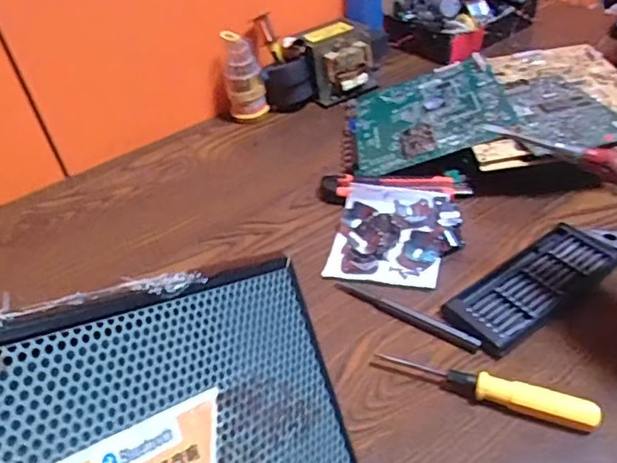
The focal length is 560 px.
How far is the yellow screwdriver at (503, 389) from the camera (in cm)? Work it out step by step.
Opposite edges: (375, 356), (602, 419)
True size across the view ≈ 17.7 cm
Size in the image = √((602 − 375)² + (419 − 356)²) = 236 px
Depth = focal length × true size / size in the image = 560 × 17.7 / 236 = 42.0 cm
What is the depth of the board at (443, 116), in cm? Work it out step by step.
Opposite edges: (354, 157), (512, 102)
True size across the view ≈ 20.3 cm
Size in the image = √((512 − 354)² + (157 − 102)²) = 167 px
Depth = focal length × true size / size in the image = 560 × 20.3 / 167 = 68.1 cm
